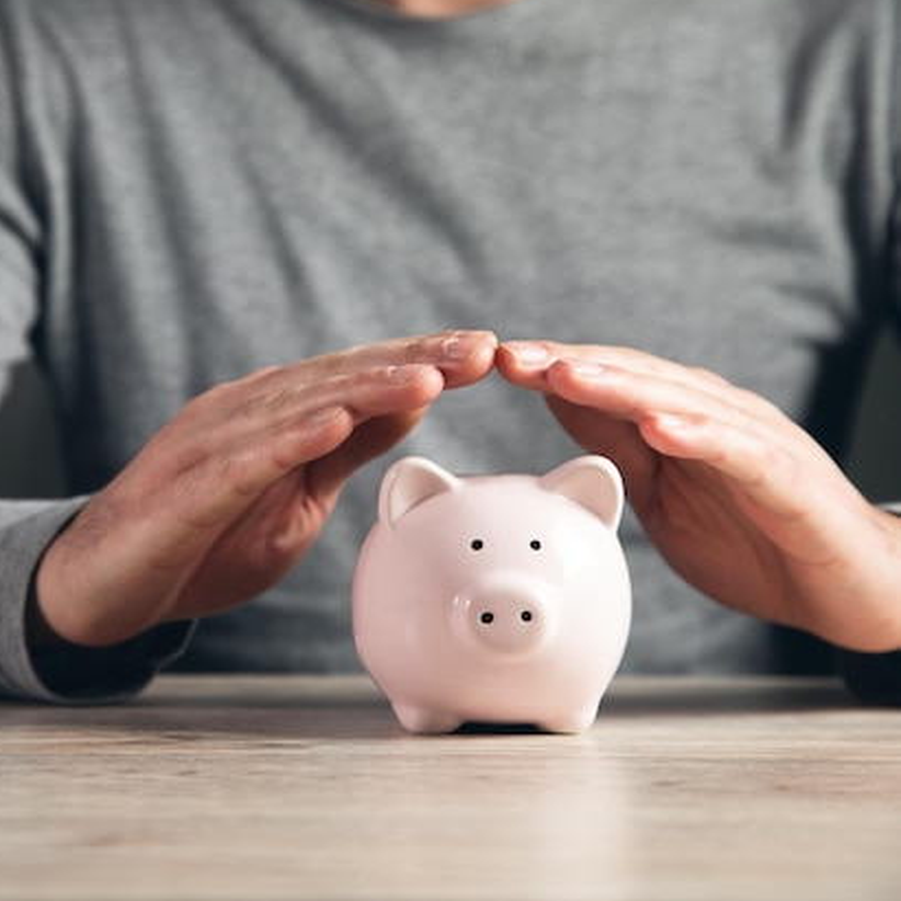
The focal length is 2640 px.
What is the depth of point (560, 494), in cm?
86.9
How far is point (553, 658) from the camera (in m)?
0.844
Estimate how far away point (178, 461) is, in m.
0.928
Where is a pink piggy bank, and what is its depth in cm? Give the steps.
Pixel: (494, 595)
Edges: (362, 663), (623, 507)
Span in pixels = √((623 - 362)² + (663 - 507)²) = 304 px
True span ≈ 9.8 cm
Distance from the camera = focal length · true span / span in pixels = 2640 · 9.8 / 304 = 85.1 cm
